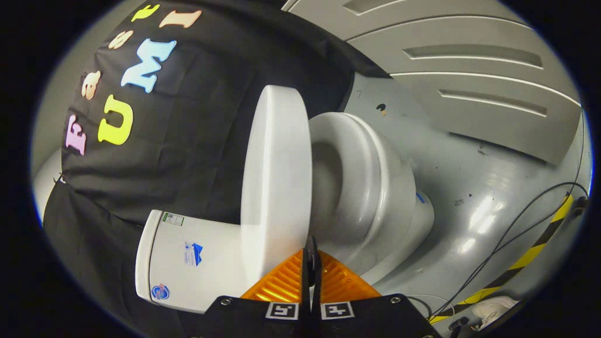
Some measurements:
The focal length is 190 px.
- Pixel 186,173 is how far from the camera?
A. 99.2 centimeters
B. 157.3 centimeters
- A
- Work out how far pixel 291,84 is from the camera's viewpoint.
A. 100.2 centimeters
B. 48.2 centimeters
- A
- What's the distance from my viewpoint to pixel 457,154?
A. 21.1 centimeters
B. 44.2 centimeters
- B
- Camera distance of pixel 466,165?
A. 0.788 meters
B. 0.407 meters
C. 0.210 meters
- B
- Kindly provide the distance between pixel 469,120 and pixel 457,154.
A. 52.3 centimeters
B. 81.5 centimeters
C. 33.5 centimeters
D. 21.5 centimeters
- D
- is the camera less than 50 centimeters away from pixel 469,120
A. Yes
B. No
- A
